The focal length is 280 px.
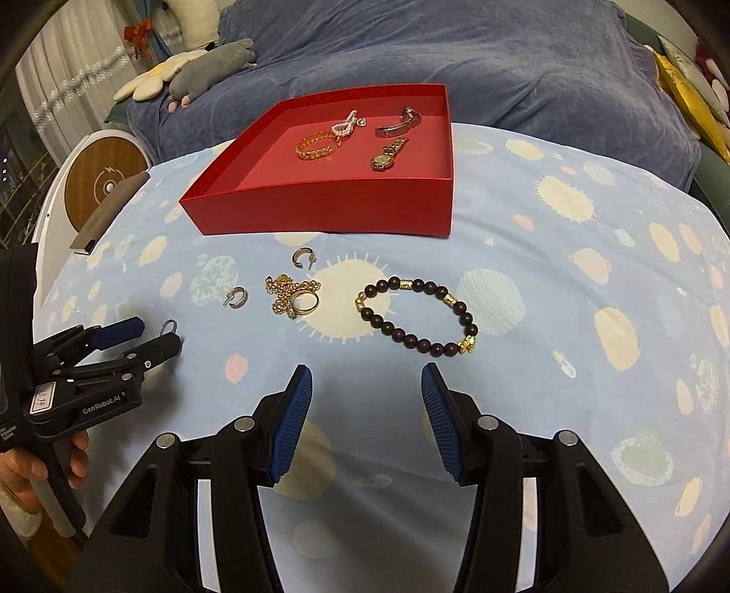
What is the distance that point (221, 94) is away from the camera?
71.5 centimetres

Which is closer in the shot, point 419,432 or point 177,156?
point 419,432

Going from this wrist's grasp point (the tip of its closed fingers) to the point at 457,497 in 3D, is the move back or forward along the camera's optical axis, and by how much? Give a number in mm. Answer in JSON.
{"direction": "back", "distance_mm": 20}

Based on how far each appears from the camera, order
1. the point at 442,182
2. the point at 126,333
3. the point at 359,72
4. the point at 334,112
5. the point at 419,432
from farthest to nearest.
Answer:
1. the point at 359,72
2. the point at 334,112
3. the point at 126,333
4. the point at 442,182
5. the point at 419,432

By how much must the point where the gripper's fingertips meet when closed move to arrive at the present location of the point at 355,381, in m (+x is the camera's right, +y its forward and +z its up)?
(-0.007, 0.024, -0.012)

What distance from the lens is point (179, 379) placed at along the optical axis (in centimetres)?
16.8

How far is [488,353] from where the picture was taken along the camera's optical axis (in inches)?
5.85

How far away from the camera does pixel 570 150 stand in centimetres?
25.5

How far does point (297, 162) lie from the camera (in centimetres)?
29.5

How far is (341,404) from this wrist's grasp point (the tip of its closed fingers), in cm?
3.2

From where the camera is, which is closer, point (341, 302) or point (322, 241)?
point (341, 302)

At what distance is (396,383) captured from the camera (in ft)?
0.49

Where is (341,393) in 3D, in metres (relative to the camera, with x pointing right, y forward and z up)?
(-0.013, 0.150, -0.055)

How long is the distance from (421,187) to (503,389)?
12.8 centimetres

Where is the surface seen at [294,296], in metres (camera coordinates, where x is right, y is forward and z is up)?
(-0.049, 0.192, 0.000)

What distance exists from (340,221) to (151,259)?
232 millimetres

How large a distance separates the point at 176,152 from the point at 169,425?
1181 mm

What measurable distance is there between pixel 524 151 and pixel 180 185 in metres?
0.48

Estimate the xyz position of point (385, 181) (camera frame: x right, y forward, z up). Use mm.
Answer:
(12, 165, 71)

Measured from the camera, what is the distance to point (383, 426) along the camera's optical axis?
137 mm

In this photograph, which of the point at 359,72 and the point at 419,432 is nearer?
the point at 419,432

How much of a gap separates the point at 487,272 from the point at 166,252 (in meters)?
0.31

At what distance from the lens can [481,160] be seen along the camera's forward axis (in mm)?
249

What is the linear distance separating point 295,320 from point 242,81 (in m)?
1.03

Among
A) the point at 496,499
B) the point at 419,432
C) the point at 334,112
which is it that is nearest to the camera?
the point at 496,499

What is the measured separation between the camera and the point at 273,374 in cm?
16.2

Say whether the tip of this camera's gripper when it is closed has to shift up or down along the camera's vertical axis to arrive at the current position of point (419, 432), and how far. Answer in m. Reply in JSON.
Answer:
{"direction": "down", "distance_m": 0.034}
